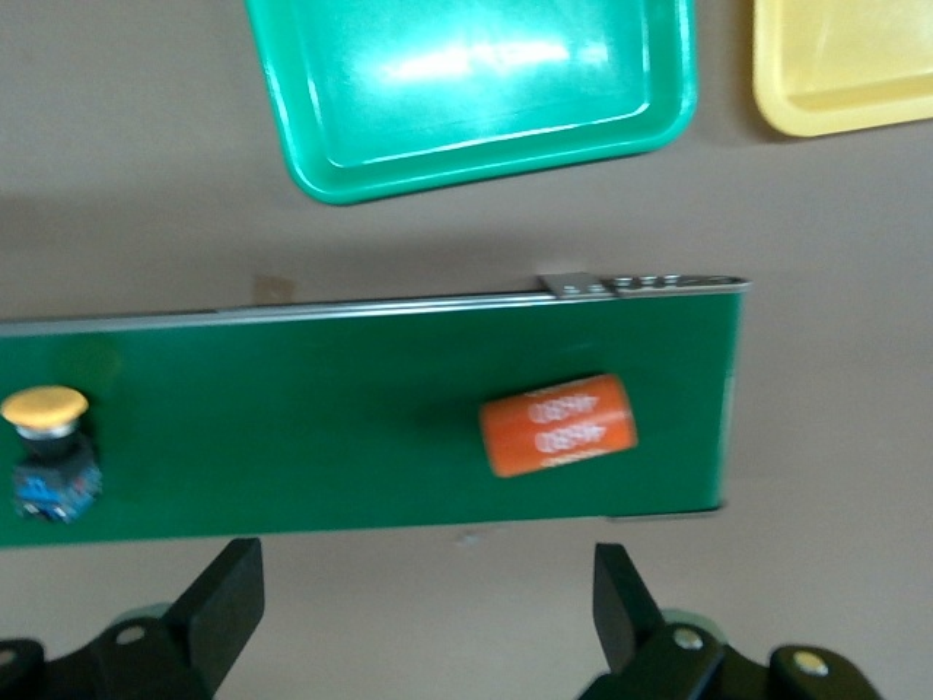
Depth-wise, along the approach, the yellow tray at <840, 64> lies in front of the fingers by 8.3 inches.
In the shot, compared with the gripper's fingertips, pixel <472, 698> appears lower.
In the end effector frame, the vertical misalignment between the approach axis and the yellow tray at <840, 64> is 8.5 inches up.
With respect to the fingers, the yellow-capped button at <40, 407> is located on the left.
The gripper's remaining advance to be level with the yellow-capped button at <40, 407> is 6.6 inches.
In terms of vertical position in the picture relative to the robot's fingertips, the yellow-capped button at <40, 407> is further up.
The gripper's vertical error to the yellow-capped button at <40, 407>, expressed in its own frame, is 0.3 inches up.
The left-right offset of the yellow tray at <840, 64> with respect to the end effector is 9.6 inches to the right.
